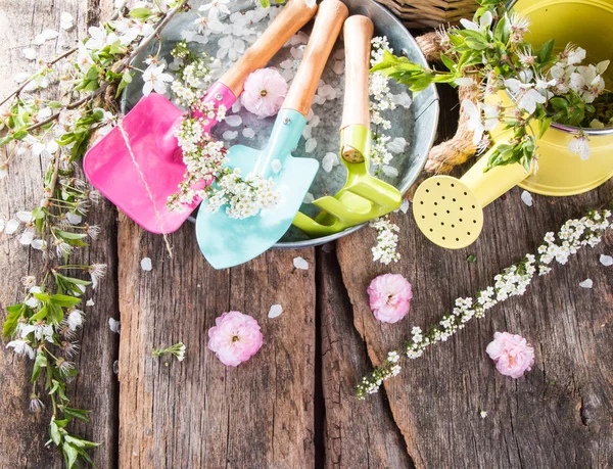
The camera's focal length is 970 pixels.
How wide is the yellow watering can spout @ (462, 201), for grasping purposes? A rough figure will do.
2 inches
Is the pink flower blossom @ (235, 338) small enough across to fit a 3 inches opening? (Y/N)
Y
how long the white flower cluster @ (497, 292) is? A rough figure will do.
9 inches
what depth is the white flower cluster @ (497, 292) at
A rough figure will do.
27 inches
